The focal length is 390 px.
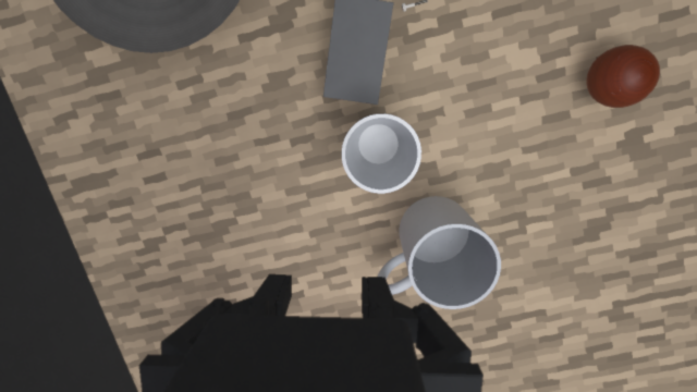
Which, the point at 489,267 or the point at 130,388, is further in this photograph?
the point at 130,388

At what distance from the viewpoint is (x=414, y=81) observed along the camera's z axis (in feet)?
1.331

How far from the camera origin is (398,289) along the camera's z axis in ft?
1.196

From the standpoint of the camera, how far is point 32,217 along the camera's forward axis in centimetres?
124.7

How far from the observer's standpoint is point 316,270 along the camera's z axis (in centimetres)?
46.0

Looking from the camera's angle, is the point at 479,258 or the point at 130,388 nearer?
the point at 479,258

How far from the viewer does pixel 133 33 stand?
0.394 m

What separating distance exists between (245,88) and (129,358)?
0.372 meters

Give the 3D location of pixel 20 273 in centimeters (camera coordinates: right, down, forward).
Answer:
(-108.3, 25.7, 129.6)

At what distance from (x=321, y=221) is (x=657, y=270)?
15.00 inches

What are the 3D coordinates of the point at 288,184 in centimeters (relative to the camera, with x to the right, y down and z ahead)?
(-6.7, -1.3, 43.7)

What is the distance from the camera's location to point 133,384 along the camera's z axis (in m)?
1.379

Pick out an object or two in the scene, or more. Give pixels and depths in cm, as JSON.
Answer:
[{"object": "block", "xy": [357, 50], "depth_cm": 36.7}, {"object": "bolt", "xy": [413, 4], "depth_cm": 38.4}, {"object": "mug", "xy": [444, 255], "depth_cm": 44.4}, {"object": "cup", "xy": [381, 154], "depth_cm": 42.1}, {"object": "ball", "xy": [623, 76], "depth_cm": 34.6}]

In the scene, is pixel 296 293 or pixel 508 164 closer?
pixel 508 164

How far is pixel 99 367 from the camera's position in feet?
4.488

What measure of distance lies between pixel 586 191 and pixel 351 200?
25.4cm

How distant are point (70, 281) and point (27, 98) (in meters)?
1.106

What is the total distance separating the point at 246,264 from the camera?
462 mm
